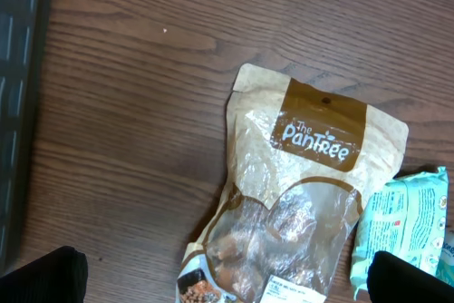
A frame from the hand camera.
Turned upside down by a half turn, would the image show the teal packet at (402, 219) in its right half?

no

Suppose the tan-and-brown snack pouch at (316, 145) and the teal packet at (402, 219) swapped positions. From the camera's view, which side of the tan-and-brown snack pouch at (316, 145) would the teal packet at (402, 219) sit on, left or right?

left

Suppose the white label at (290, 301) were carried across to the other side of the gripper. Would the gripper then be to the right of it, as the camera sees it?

yes

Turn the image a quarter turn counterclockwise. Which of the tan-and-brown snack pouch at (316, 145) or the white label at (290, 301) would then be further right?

the white label

